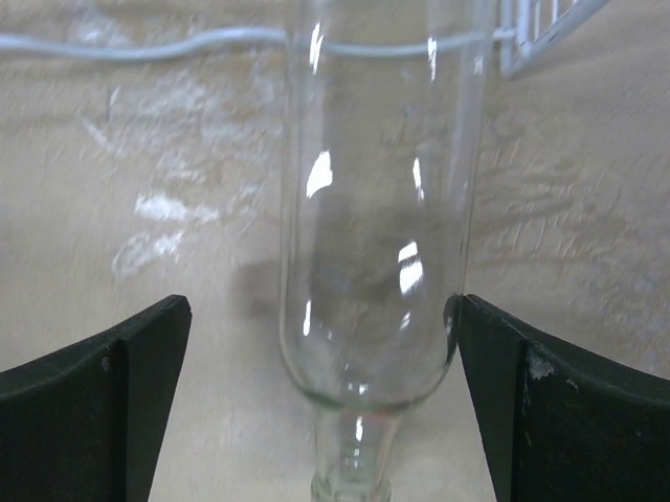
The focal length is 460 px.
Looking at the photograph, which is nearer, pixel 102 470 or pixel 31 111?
pixel 102 470

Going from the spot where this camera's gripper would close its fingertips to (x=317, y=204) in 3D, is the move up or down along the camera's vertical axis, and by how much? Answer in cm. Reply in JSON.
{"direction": "up", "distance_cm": 3.6}

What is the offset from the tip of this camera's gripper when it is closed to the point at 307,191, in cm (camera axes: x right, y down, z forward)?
(-0.6, -4.1, 2.8)

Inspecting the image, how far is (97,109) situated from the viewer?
17.7 cm

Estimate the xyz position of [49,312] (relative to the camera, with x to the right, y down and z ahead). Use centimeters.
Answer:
(-11.9, 2.5, 18.5)

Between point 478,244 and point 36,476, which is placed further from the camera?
point 478,244

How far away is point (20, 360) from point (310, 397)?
12.4cm

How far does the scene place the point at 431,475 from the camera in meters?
0.19

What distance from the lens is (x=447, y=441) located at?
7.28 inches

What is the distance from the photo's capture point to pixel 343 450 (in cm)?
18.4

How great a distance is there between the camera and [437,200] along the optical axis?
176 millimetres

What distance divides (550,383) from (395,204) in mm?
100

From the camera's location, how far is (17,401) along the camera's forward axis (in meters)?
0.07

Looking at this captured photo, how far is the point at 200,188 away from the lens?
0.18m

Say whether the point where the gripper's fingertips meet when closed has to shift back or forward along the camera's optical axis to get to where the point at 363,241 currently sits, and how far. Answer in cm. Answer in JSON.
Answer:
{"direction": "forward", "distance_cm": 2.8}

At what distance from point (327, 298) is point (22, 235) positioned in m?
0.13

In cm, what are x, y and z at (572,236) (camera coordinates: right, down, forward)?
(9.1, -0.5, 17.6)

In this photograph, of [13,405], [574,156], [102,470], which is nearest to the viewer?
[13,405]

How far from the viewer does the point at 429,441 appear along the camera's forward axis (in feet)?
0.61

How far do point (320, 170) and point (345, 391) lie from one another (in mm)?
88

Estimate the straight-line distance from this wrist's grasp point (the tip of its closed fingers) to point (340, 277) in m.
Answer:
0.03

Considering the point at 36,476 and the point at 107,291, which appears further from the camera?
the point at 107,291

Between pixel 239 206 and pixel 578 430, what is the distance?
0.14m

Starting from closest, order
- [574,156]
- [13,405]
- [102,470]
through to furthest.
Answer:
[13,405] → [102,470] → [574,156]

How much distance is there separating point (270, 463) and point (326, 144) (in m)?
0.13

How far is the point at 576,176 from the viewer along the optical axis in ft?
0.57

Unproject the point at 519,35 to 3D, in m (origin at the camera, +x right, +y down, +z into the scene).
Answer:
(0.060, -0.071, 0.150)
